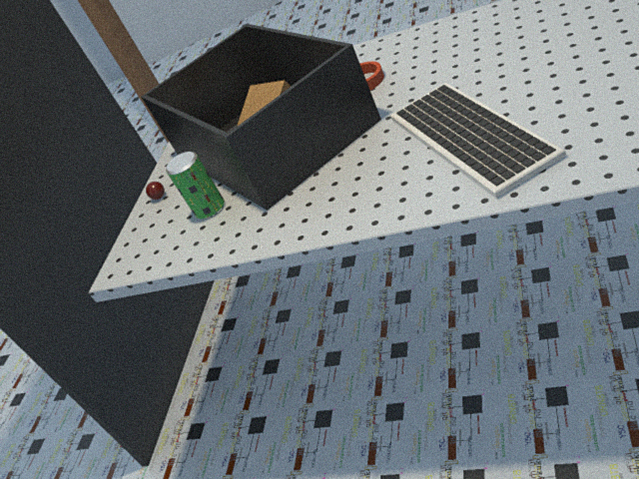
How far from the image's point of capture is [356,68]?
1266 mm

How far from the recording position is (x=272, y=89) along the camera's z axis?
1.42 m

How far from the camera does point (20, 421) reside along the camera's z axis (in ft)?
6.71

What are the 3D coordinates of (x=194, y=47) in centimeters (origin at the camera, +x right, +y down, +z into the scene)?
(-73.2, -112.2, 394.0)

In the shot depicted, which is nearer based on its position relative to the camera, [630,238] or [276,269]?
[630,238]

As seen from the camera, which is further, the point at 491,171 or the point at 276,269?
the point at 276,269

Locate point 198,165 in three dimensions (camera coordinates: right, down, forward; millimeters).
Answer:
(-227, -139, 1262)

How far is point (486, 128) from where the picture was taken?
1156 mm

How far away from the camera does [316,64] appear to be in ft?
4.55

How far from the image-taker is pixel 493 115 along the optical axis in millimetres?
1176

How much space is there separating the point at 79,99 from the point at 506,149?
114.2 centimetres

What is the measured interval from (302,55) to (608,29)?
0.60 meters

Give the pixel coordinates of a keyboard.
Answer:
[477, 139]

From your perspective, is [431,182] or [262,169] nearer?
[431,182]

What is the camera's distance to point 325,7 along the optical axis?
3603 mm

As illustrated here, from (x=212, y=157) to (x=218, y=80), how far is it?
0.982 feet

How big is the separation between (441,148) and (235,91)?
1.984ft

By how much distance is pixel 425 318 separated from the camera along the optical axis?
1.73m
